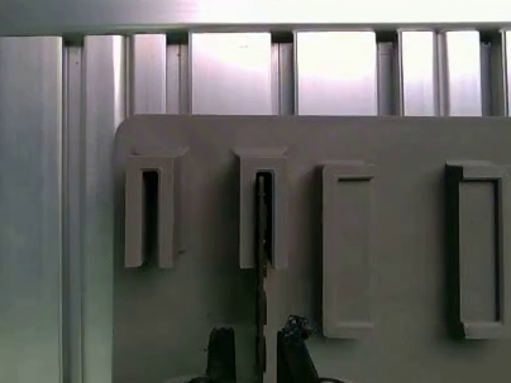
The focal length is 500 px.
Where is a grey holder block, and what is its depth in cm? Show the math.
Location: (477, 186)
Opposite edges: (478, 162), (484, 338)
Size in pixels = √((484 - 478)² + (338 - 162)²) = 176 px
Real size ≈ 5.9 cm
Distance from the camera = focal length · real size / size in pixels = 500 · 5.9 / 176 = 16.8 cm
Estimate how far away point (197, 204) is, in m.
0.181
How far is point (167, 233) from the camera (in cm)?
15.9
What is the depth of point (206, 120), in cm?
18.1
